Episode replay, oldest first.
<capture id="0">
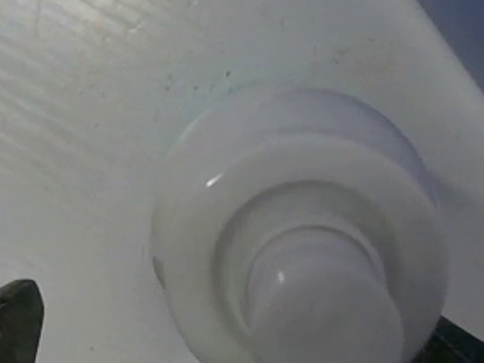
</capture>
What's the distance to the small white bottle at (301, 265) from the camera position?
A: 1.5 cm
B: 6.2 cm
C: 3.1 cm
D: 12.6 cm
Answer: B
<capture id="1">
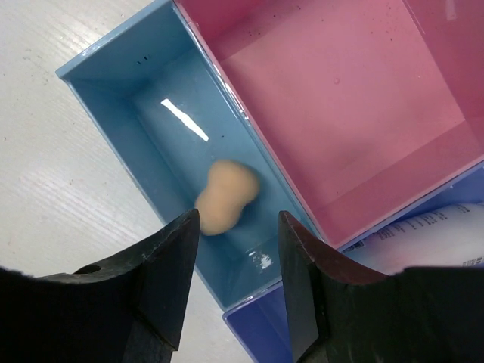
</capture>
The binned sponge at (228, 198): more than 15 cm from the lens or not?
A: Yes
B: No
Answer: A
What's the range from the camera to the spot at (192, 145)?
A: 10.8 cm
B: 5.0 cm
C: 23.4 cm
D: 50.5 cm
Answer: C
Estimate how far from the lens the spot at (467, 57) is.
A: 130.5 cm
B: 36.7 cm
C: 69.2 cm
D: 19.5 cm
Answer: D
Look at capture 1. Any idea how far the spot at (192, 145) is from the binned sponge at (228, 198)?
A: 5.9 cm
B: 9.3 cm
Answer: A
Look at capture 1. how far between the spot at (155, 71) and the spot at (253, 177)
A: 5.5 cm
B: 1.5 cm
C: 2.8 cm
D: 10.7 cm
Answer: D
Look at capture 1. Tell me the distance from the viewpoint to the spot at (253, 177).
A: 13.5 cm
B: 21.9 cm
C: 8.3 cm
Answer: B
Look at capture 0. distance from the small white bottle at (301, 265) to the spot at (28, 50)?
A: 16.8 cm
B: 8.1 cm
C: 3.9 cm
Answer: A
